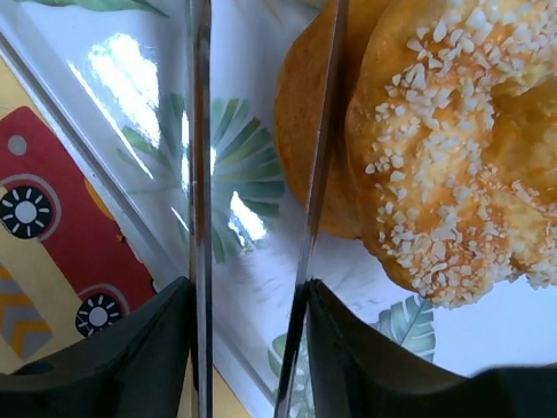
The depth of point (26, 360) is 6.4 in.
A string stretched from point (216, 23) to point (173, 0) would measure 0.7 in.
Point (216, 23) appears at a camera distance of 7.1 in.
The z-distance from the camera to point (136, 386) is 2.6 in.
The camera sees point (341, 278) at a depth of 8.3 in.
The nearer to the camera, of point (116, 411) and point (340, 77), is point (116, 411).
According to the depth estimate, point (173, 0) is 6.9 in from the camera.
